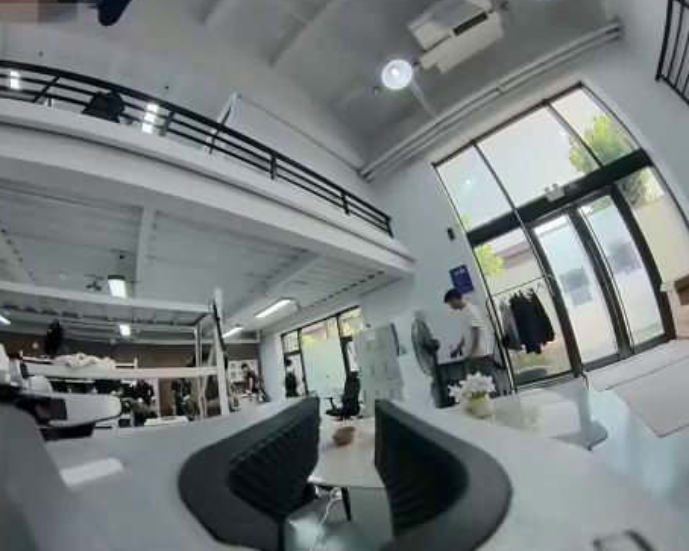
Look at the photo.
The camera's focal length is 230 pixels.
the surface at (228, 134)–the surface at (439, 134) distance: 3.7m
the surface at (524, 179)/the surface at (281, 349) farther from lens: the surface at (281, 349)
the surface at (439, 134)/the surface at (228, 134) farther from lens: the surface at (439, 134)
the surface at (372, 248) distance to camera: 3.3m
